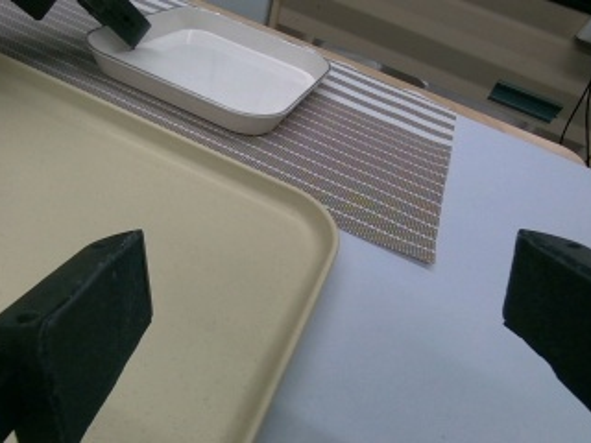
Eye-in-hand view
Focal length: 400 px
> How far is point [132, 220] from where the picture was taken? Reply in plain English.
Roughly 17.9 cm.
> What's the length of the vector from point [91, 227] to point [157, 251]? Reply in plain English.
Estimated: 3.0 cm.
> Any idea how far point [386, 392] is from point [516, 192]? Reply in plain English.
They're about 21.1 cm apart.
> Estimate the distance that separates point [231, 329] and point [132, 220]. Reply in plain English.
It comes to 7.0 cm.
> Camera-to-point [231, 329] range? Reply in plain English.
Point [231, 329] sits about 15.2 cm away.
> Is point [91, 227] more distant from the camera than 8.8 cm? (Y/N)
Y
> ok so point [386, 392] and point [516, 192], which one is further away from the camera in this shot
Reply in plain English.
That's point [516, 192].
> farther from camera: point [157, 251] or point [512, 45]? Reply in plain English.
Point [512, 45] is more distant.
